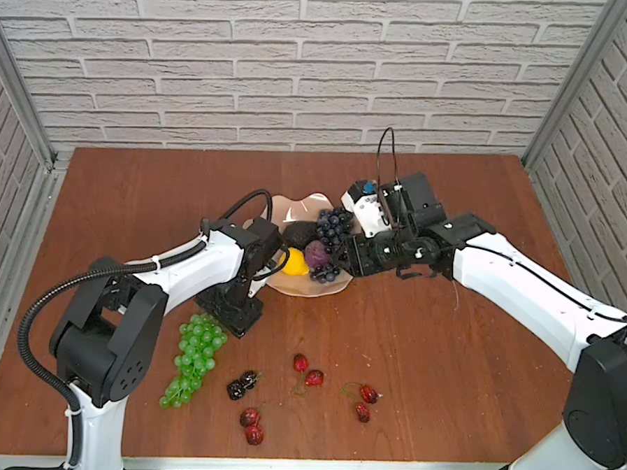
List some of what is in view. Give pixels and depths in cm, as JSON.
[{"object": "purple fake fig", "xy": [316, 253], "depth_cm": 100.1}, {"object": "black fake berry pair", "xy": [236, 389], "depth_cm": 86.0}]
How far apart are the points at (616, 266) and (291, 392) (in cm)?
67.8
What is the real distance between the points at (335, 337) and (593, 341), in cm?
52.3
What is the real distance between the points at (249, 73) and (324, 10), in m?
0.210
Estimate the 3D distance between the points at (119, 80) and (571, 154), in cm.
102.2
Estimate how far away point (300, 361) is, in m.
0.898
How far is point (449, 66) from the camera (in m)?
1.102
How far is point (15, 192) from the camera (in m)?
1.135
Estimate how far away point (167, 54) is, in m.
1.068
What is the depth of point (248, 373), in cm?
88.5
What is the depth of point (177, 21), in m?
1.014
